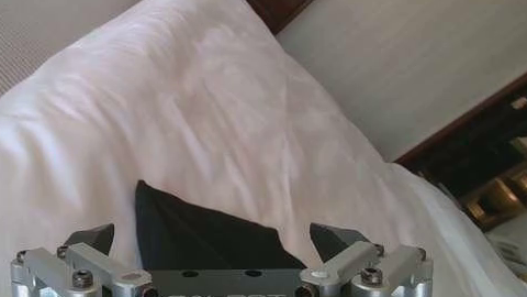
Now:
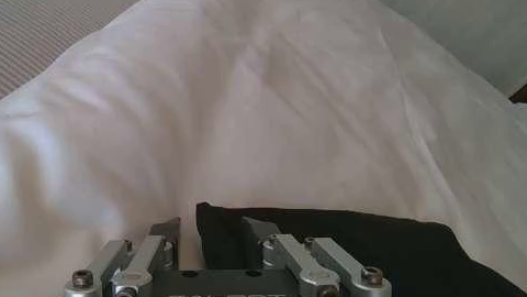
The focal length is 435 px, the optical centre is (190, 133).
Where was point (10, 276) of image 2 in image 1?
[33, 203]
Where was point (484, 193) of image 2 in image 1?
[322, 220]
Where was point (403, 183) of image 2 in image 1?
[262, 201]
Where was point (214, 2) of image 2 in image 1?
[159, 51]
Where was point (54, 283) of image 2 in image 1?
[53, 211]
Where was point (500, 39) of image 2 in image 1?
[397, 106]
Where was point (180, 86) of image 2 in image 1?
[127, 113]
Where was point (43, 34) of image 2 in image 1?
[17, 43]
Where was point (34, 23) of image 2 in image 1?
[11, 32]
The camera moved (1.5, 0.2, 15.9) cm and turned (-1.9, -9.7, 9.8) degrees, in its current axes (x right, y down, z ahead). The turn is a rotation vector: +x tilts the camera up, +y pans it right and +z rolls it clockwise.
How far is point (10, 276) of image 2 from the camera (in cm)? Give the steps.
Match in image 1: (33, 203)
Lens distortion: small
With the camera's turn undone = (33, 203) rotated by (1.9, 9.7, -9.8) degrees = (125, 204)
Shift in x = 125 - 10 = 115 px
Pixels from centre = 125 - 190 = -65 px
Depth = (focal length * move right - pixels from centre * move ahead) / shift = (435 * 1.5 - (-65) * 15.9) / 115 = (652.5 - (-1033.5)) / 115 = 1686 / 115 = 14.7 cm
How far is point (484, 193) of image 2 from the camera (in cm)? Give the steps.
Match in image 1: (322, 220)
Lens distortion: small
With the camera's turn undone = (322, 220) rotated by (1.9, 9.7, -9.8) degrees = (419, 179)
Shift in x = 419 - 484 = -65 px
Pixels from centre = 419 - 190 = 229 px
Depth = (focal length * move right - pixels from centre * move ahead) / shift = (435 * 1.5 - 229 * 15.9) / (-65) = (652.5 - 3641.1) / (-65) = -2988.6 / (-65) = 46.0 cm
